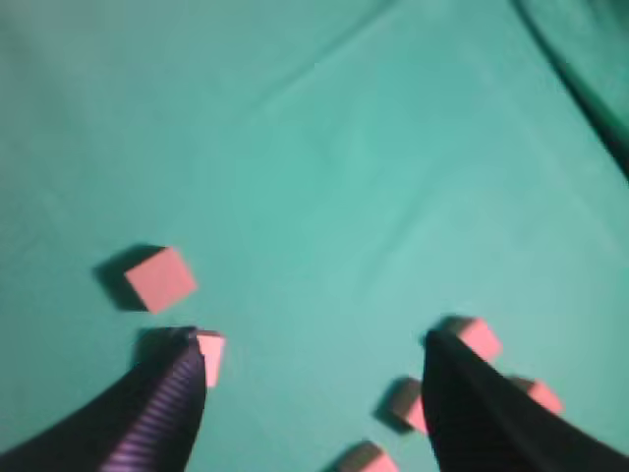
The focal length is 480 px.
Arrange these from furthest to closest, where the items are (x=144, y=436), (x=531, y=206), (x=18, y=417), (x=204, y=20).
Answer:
(x=531, y=206)
(x=204, y=20)
(x=18, y=417)
(x=144, y=436)

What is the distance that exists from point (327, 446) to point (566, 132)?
12.62 inches

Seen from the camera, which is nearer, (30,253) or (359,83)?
(30,253)

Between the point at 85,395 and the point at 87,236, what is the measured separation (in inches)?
3.79

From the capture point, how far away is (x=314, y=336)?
13.41 inches

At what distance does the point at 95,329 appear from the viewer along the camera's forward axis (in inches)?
11.67

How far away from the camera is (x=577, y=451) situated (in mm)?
70

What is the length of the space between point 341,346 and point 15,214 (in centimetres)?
22.5

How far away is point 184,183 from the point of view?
1.050ft

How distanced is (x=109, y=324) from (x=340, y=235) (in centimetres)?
16.3

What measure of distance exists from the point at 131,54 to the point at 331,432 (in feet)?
0.949

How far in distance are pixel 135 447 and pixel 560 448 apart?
0.064 meters

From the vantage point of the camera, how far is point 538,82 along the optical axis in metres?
0.410

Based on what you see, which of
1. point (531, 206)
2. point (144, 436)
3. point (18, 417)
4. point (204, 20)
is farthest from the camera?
point (531, 206)

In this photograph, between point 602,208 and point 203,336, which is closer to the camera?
point 203,336

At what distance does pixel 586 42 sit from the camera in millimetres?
408

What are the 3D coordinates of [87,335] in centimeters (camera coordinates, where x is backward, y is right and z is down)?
(-29.5, -13.9, 7.1)

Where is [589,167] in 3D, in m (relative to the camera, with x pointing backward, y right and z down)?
(-0.421, 0.236, -0.044)

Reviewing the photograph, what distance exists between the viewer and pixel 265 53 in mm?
344

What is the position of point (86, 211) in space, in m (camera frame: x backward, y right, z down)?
(-0.301, -0.142, -0.004)

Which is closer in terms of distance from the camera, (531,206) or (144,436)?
(144,436)

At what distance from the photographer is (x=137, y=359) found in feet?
0.992

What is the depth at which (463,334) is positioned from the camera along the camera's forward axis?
35.4cm
